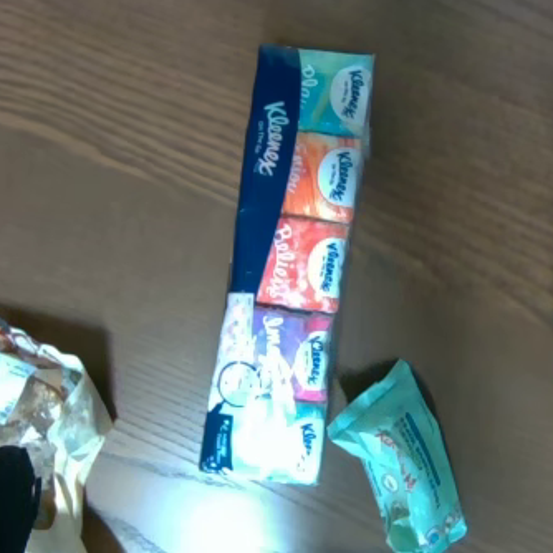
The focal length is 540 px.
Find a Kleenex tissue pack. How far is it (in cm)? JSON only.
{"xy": [307, 133], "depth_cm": 32.9}
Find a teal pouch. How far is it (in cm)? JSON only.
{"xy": [383, 429], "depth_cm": 33.2}
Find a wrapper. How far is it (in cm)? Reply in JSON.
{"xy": [19, 398], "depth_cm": 34.4}
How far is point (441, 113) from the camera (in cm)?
39.0
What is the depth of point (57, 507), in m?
0.359
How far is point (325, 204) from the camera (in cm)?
32.8
